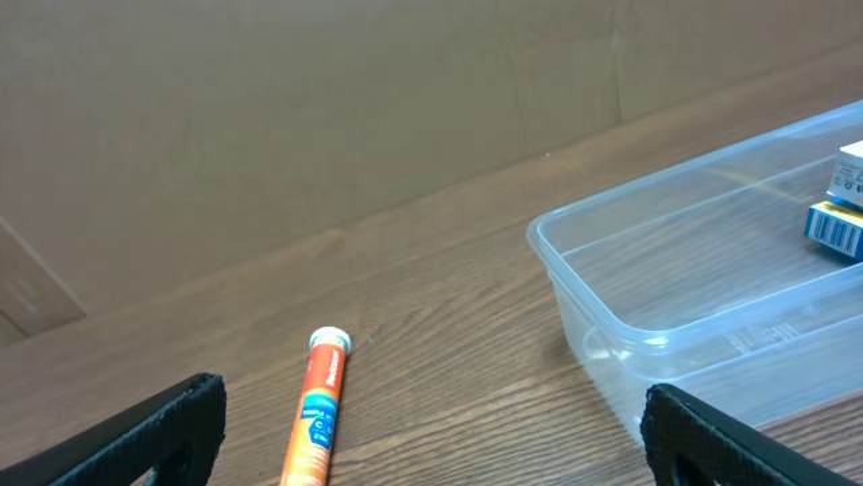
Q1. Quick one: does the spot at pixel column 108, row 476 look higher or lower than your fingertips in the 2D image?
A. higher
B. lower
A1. B. lower

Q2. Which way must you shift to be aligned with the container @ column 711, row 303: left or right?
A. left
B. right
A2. B. right

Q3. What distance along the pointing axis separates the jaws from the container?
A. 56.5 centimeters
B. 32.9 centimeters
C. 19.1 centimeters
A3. C. 19.1 centimeters

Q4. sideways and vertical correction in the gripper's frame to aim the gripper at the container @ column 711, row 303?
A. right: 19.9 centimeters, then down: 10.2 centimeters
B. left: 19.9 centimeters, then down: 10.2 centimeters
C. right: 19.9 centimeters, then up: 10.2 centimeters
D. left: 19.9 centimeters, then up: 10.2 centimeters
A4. A. right: 19.9 centimeters, then down: 10.2 centimeters

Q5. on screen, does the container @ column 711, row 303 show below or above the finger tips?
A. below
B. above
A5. B. above

